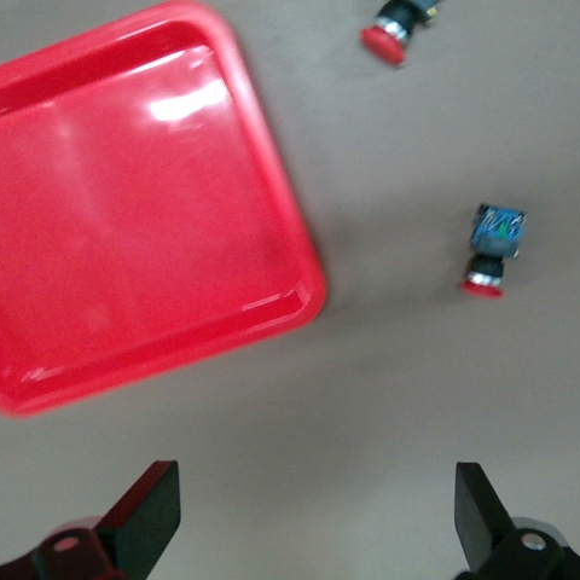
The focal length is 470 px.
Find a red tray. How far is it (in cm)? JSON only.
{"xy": [133, 241], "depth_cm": 40.8}
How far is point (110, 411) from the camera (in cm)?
46.2
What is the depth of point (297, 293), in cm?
42.0
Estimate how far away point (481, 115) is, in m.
0.39
